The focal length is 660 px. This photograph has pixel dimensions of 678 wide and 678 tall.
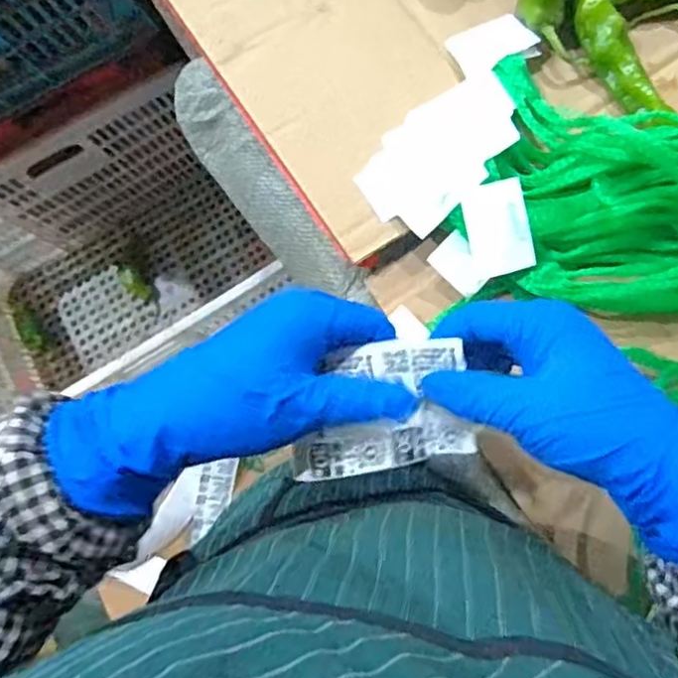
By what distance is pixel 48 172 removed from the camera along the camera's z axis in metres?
1.20

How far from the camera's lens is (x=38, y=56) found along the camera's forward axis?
37.88 inches

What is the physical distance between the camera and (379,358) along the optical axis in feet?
1.08

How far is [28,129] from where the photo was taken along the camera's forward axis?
109.1cm

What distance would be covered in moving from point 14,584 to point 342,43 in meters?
0.38

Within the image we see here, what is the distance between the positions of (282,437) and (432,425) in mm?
77

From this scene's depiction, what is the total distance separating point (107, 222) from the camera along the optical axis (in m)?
1.38

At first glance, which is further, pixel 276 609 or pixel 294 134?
pixel 294 134

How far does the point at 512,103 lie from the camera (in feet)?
1.40

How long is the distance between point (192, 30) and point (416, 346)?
1.010ft

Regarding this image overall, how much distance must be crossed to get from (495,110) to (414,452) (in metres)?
0.23

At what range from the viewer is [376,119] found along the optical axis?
45.4 centimetres

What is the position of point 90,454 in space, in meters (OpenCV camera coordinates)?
(-0.099, 0.044, 0.301)

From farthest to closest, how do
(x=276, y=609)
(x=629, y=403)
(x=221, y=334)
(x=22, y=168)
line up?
(x=22, y=168) > (x=221, y=334) > (x=629, y=403) > (x=276, y=609)

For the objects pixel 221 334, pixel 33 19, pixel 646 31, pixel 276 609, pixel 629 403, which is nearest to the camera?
pixel 276 609

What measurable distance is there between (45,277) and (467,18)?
1179 mm

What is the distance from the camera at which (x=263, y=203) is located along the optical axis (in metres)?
0.51

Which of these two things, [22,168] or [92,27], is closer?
[92,27]

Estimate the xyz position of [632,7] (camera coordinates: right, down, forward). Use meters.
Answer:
(0.220, -0.248, 0.436)

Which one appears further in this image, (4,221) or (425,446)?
(4,221)

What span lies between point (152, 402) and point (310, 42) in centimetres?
30.8

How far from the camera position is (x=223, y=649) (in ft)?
0.69

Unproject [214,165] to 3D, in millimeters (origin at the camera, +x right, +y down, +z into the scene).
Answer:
(-96, -140, 528)
